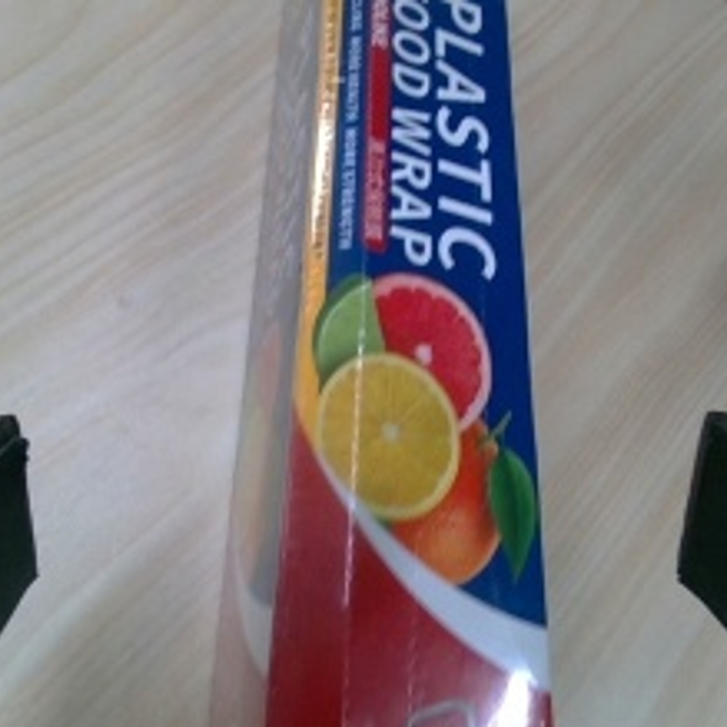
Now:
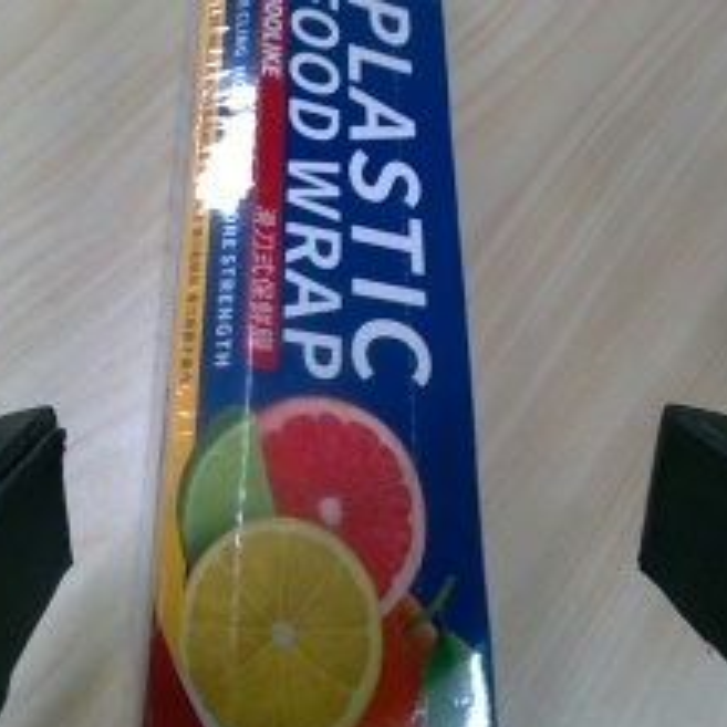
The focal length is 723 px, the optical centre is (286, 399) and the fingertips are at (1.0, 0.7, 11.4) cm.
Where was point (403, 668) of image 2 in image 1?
[474, 470]
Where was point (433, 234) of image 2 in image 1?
[498, 172]
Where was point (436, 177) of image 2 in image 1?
[500, 133]
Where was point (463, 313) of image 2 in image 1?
[519, 234]
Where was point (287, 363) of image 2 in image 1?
[392, 250]
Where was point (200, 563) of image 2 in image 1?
[330, 379]
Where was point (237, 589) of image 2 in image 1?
[358, 398]
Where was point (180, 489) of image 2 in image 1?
[315, 328]
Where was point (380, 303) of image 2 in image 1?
[459, 218]
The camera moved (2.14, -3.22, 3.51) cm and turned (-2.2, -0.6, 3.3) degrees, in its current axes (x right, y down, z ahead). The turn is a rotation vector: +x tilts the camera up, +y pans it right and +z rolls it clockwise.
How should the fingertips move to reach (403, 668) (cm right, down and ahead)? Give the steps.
In image 1: (474, 470)
Lens distortion: small
With the camera's turn undone = (474, 470) rotated by (2.2, 0.6, -3.3) degrees = (485, 431)
Shift in y = 431 − 668 = -237 px
Pixels from centre = 431 − 399 = 32 px
Depth = (focal length × move down − pixels from centre × move ahead) / shift = (723 × (-3.22) − 32 × 3.51) / (-237) = (-2328.06 − 112.32) / (-237) = -2440.38 / (-237) = 10.3 cm
Right of the camera = (x − centre x) × depth / focal length = (403 − 286) × 10.3 / 723 = 1.7 cm
Down from the camera = (y − centre y) × depth / focal length = (668 − 399) × 10.3 / 723 = 3.8 cm
Offset = (right, down, depth) − fingertips = (1.7, 3.8, 10.3) − (1.0, 0.7, 11.4) = (0.7, 3.1, -1.1) cm
Between the fingers? no
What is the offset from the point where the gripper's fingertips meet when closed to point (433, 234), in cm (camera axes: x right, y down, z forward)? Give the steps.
In image 1: (498, 172)
Lens distortion: small
With the camera's turn undone = (498, 172) rotated by (2.2, 0.6, -3.3) degrees = (495, 128)
Shift in y = 128 − 234 = -106 px
Pixels from centre = 128 − 399 = -271 px
Depth = (focal length × move down − pixels from centre × move ahead) / shift = (723 × (-3.22) − (-271) × 3.51) / (-106) = (-2328.06 − (-951.21)) / (-106) = -1376.85 / (-106) = 13.0 cm
Right of the camera = (x − centre x) × depth / focal length = (433 − 286) × 13.0 / 723 = 2.6 cm
Down from the camera = (y − centre y) × depth / focal length = (234 − 399) × 13.0 / 723 = -3.0 cm
Offset = (right, down, depth) − fingertips = (2.6, -3.0, 13.0) − (1.0, 0.7, 11.4) = (1.6, -3.7, 1.6) cm
Between the fingers? no
